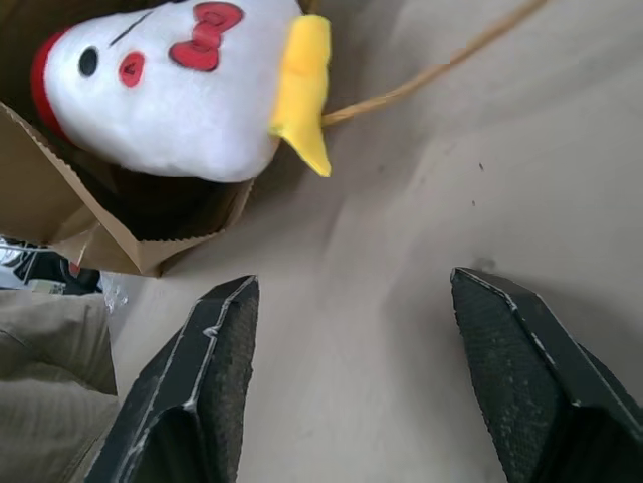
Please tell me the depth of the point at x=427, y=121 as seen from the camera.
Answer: 12.6 centimeters.
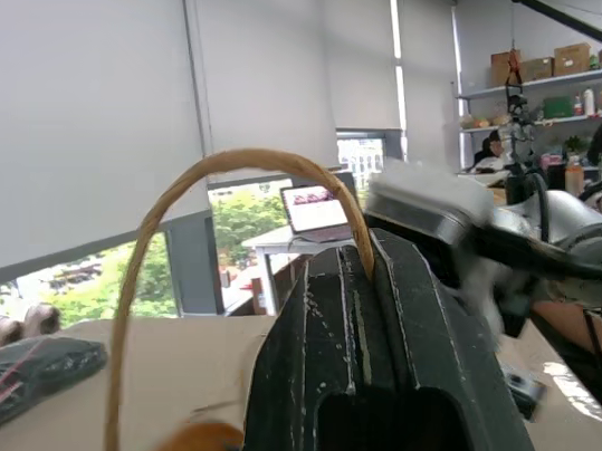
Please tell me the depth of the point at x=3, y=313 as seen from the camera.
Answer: 99.8 centimeters.
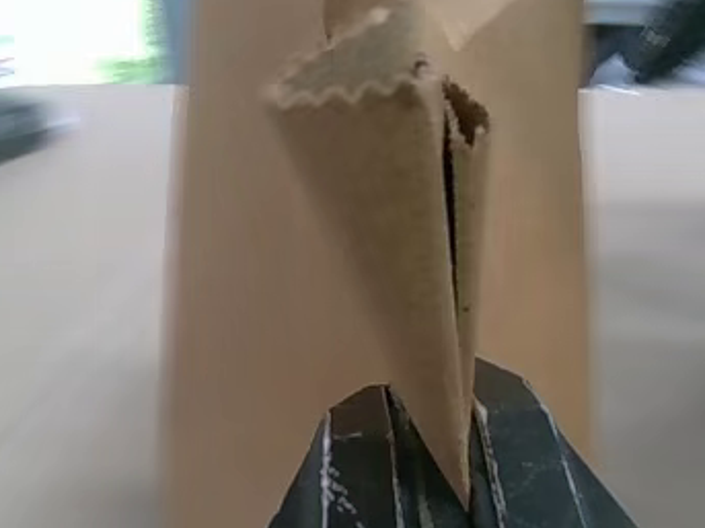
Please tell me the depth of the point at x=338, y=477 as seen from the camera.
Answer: 6.5 centimeters.
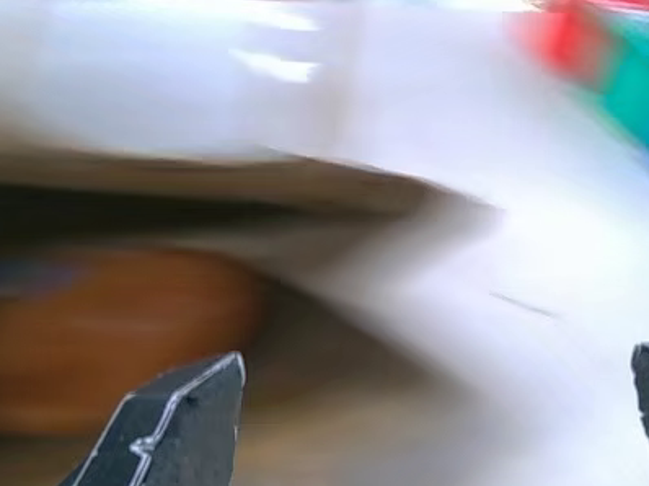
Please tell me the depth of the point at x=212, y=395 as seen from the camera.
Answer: 8.7 centimeters.
